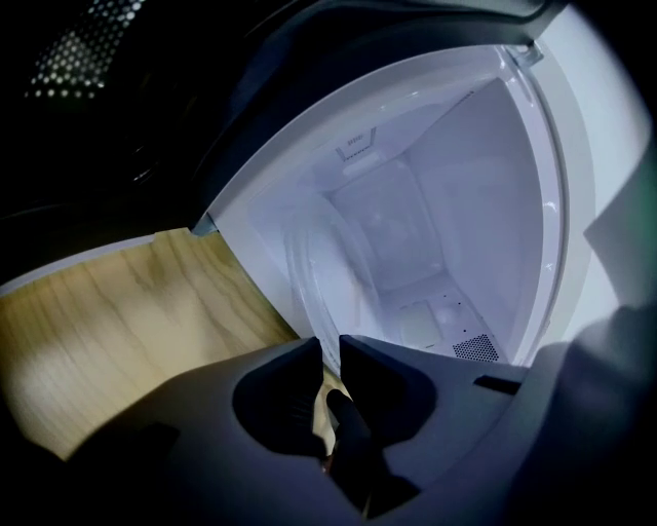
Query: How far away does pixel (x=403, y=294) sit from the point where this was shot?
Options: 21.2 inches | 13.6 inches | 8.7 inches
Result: 13.6 inches
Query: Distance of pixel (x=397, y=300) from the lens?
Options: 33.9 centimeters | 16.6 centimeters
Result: 33.9 centimeters
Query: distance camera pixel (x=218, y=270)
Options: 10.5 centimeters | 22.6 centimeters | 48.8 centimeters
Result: 10.5 centimeters
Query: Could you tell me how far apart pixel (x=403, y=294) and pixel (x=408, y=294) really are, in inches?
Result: 0.4 inches
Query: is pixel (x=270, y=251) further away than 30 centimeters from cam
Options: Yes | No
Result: No
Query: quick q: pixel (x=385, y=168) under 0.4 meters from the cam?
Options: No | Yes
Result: Yes
